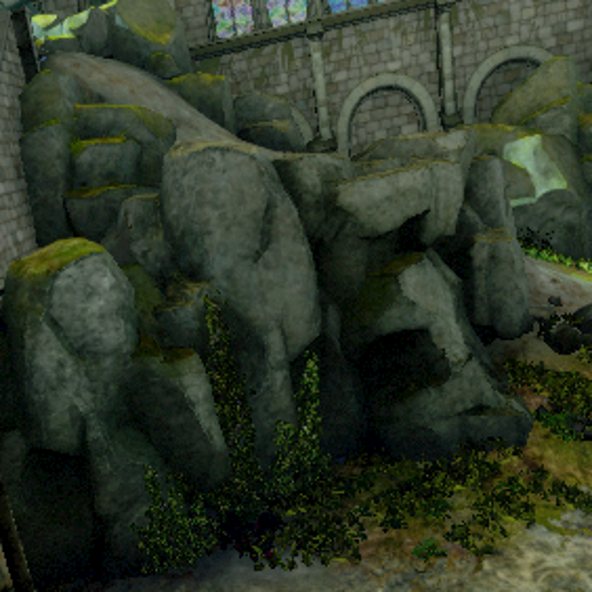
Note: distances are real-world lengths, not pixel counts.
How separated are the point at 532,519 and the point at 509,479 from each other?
1329 millimetres

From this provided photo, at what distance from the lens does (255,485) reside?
51.0 ft

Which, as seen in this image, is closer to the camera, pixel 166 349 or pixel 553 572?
pixel 553 572

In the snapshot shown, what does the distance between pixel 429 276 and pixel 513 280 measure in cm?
355

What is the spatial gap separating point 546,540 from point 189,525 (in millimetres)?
6847

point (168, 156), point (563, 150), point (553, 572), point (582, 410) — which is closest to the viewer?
point (553, 572)

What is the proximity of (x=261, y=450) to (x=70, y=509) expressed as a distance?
4.74m

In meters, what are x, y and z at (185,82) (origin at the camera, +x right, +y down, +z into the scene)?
(-4.19, -7.59, 24.80)

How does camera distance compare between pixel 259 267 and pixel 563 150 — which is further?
pixel 563 150

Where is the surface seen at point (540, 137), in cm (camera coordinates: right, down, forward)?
(807, -533, 2658)

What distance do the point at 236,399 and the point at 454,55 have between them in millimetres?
20274

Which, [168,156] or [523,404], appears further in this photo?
[523,404]

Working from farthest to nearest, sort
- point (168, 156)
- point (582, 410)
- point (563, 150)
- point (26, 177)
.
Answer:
1. point (563, 150)
2. point (26, 177)
3. point (582, 410)
4. point (168, 156)

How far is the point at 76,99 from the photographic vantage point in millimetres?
20511

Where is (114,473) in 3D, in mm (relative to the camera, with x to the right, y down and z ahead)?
(-3672, 3588, 12804)

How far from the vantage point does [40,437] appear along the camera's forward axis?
12196 millimetres

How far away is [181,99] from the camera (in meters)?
24.1

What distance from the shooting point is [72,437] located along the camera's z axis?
12.5 metres

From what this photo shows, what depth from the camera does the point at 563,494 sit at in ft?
48.5

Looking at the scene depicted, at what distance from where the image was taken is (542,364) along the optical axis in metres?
18.8

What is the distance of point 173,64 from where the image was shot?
25.2 m

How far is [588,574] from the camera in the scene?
12.7 metres

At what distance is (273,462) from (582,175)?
17.2 m
